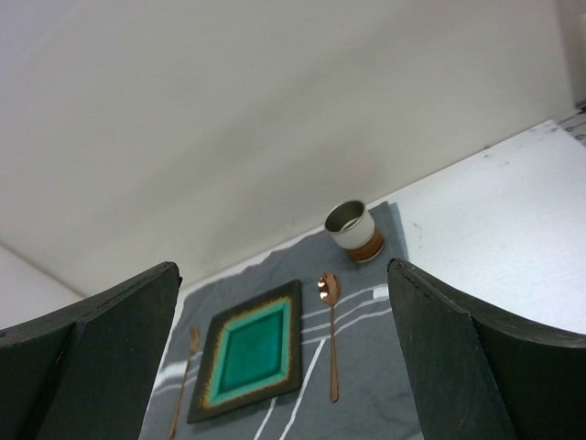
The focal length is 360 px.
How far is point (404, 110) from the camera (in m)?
0.608
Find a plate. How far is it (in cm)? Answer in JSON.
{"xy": [251, 357], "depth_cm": 58.6}
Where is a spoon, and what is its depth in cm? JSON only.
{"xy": [328, 284], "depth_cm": 59.1}
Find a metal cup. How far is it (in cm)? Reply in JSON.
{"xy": [351, 226], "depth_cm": 59.8}
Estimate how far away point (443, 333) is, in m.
0.096
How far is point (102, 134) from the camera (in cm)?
66.7
